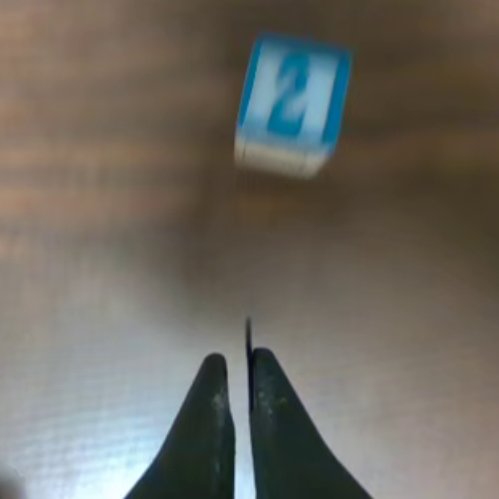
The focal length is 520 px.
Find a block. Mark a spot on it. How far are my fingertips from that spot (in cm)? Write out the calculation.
Where the fingertips would meet: pixel (224, 400), depth: about 9.5 cm
Block: pixel (300, 69), depth: about 15.6 cm
Forward = object depth - fingertip depth = 15.6 - 9.5 = 6.1 cm
Right of the fingertips: about 2.3 cm
Down from the fingertips: about -7.7 cm
Total distance = sqrt(forward^2 + right^2 + down^2) = sqrt(6.1^2 + 2.3^2 + (-7.7)^2) = 10.1 cm
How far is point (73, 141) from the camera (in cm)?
18.4
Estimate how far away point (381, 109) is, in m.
0.187
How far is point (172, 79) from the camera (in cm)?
18.7
